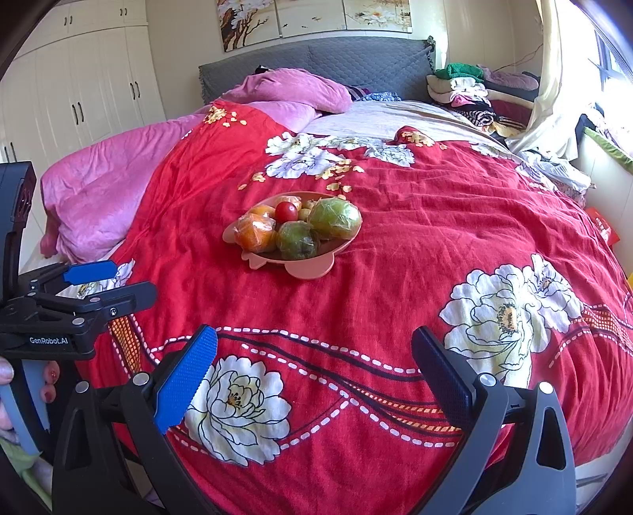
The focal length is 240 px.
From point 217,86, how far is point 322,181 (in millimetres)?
2220

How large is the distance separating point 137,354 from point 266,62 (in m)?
2.308

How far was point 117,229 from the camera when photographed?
0.356 m

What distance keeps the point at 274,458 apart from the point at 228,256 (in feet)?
0.714

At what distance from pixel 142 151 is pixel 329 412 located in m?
0.585

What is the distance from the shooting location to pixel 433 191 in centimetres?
32.1

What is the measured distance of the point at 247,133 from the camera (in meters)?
0.507

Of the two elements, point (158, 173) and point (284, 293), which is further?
point (158, 173)

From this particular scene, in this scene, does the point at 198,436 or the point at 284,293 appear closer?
the point at 198,436

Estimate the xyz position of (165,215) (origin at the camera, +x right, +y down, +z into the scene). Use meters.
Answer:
(-0.272, -0.084, 0.382)

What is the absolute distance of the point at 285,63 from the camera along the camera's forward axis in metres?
1.577

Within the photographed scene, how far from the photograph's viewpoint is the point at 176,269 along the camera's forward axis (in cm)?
26.1

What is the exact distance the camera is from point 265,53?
1.527 meters

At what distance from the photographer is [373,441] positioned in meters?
0.125

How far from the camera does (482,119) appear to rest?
108.0 cm

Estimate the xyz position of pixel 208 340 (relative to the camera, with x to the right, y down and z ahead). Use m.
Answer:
(-0.050, 0.037, 0.103)
